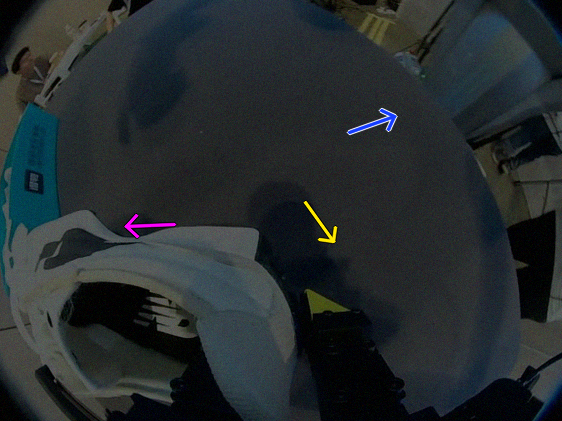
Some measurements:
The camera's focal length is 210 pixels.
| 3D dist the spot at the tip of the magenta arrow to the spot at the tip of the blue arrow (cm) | 37.3 |
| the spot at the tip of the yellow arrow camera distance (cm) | 20.3 |
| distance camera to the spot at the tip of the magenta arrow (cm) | 21.4 |
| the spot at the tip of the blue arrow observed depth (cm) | 21.6 |
